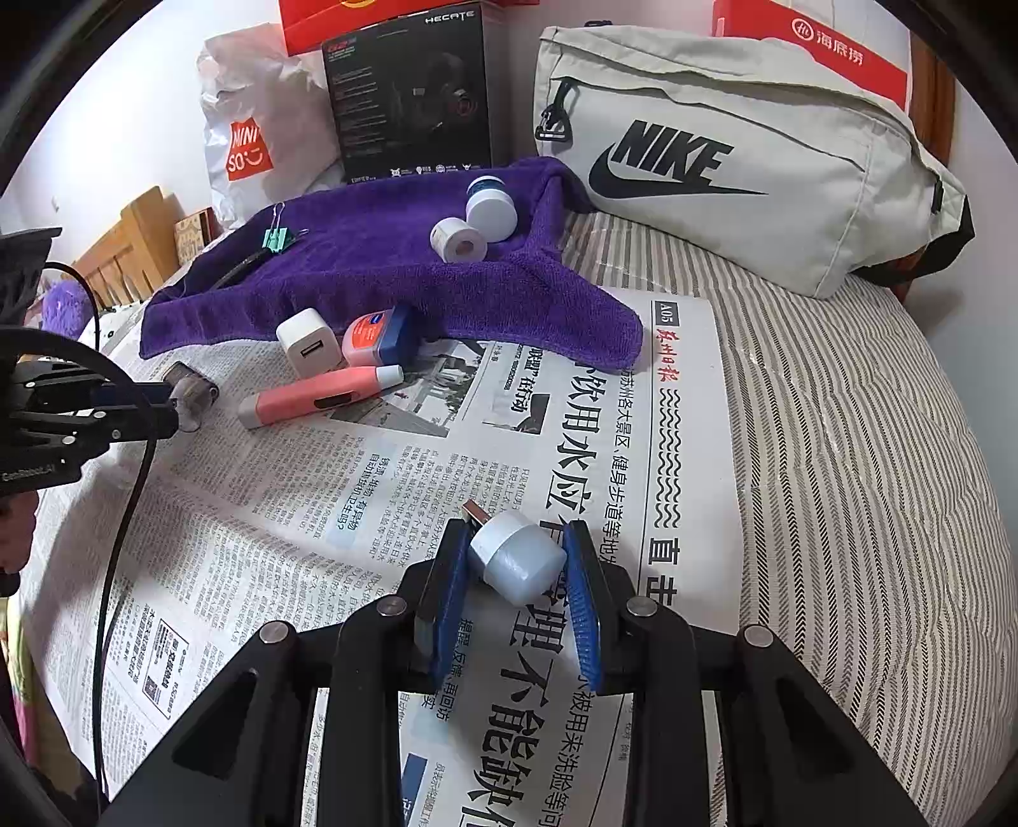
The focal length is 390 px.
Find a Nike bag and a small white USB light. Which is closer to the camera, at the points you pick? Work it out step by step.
Nike bag: pixel (731, 152), depth: about 19.0 cm
Small white USB light: pixel (517, 560), depth: about 10.0 cm
Depths: 10.0 < 19.0
Answer: small white USB light
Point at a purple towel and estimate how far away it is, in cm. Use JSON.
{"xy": [395, 273], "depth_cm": 17.5}
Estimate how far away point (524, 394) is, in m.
0.169
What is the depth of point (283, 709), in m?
0.046
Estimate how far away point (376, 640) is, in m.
0.065
